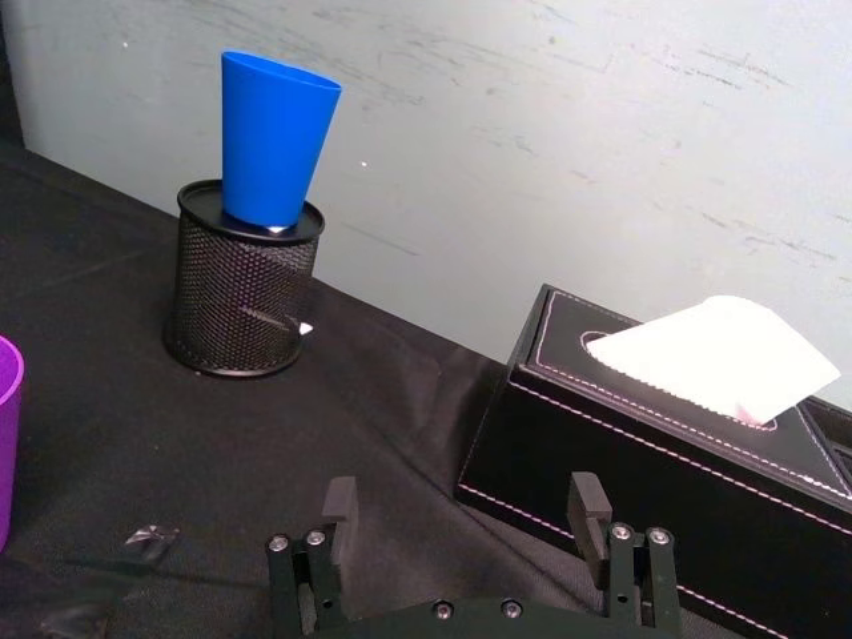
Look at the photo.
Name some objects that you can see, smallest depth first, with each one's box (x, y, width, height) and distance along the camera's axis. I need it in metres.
black tissue box: [457, 286, 395, 353]; 0.244 m
blue cup: [222, 51, 119, 177]; 0.261 m
white tissue: [587, 296, 253, 129]; 0.276 m
black mesh pen holder: [164, 180, 159, 198]; 0.293 m

